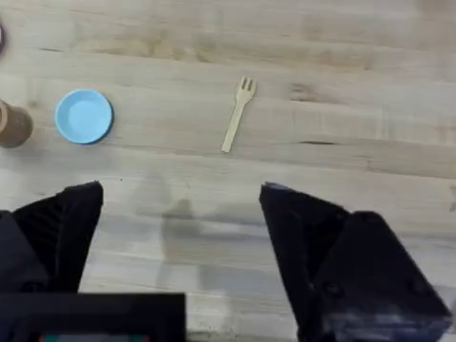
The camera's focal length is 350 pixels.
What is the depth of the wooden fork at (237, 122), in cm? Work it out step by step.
Actual size ≈ 10.7 cm
Edge pixels: (230, 150), (249, 78)
Size in the image = √((249 − 230)² + (150 − 78)²) = 74 px
Distance = focal length × actual size ÷ size in the image = 350 × 10.7 ÷ 74 = 50.6 cm
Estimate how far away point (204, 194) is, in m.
0.473
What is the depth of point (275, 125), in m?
0.483
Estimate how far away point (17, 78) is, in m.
0.502
